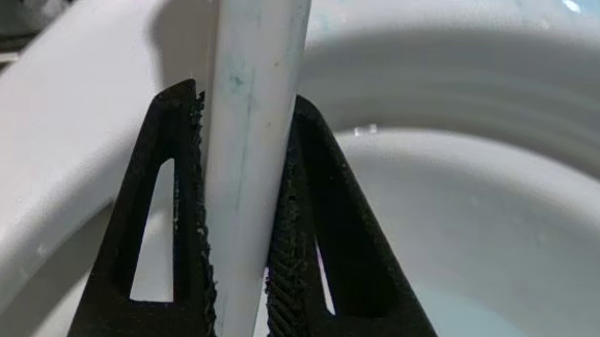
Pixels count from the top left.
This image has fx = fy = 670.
The spot at pixel column 141, row 91 or the spot at pixel column 269, row 75, which one's closer? -> spot at pixel column 269, row 75
The toilet brush at column 263, row 23 is how far from the camera in millimetres? Digits only. -> 83
Find the distance between the spot at pixel column 427, row 267 and the camera. (Unit: millimetres) Digits only. -> 349
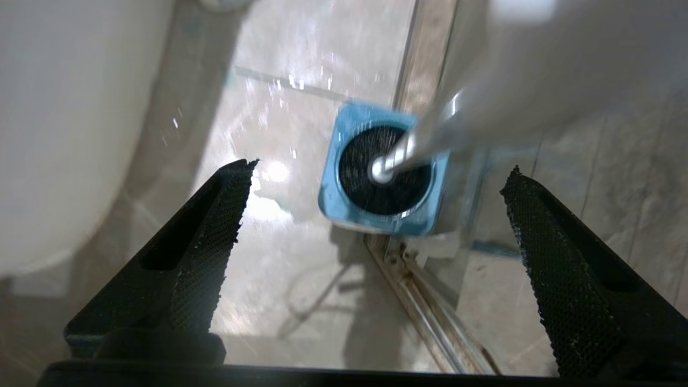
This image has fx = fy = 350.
The small square blue holder at column 347, row 204 or the spot at pixel column 681, row 128, which one's closer? -> small square blue holder at column 347, row 204
The spot at pixel column 643, row 144 is how far from the camera in millimetres? Digits only. -> 468
Find the distance between the spot at pixel column 65, row 22 and the camera. (Unit: millimetres) Digits only. -> 282
